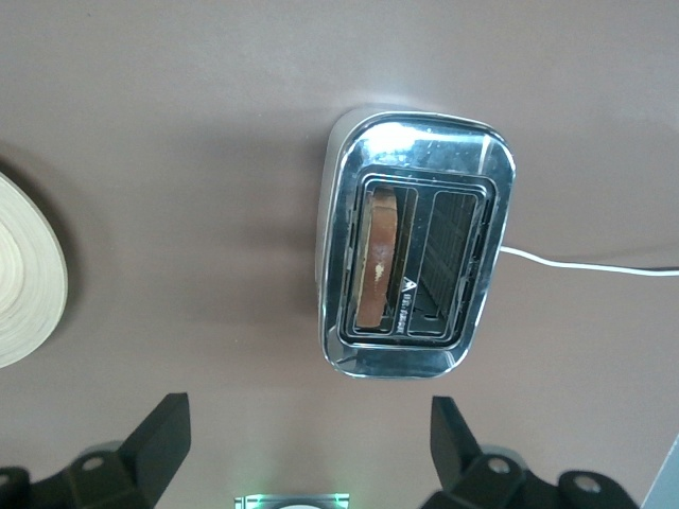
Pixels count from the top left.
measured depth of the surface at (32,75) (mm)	443
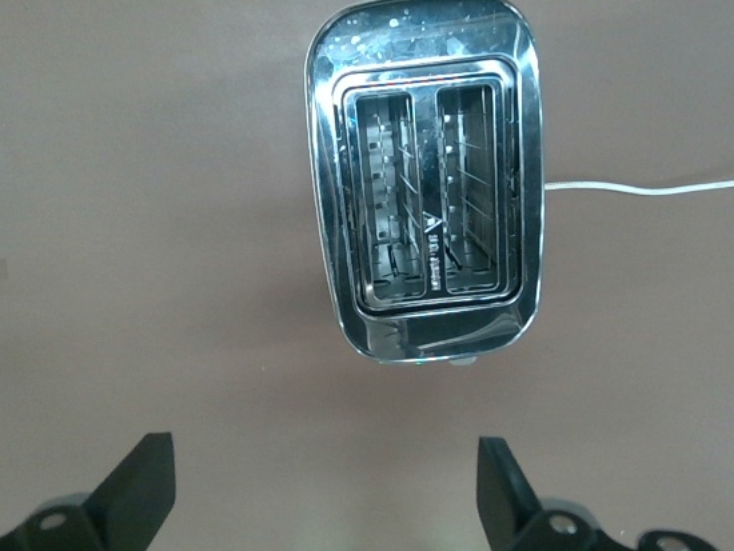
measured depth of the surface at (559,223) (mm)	539
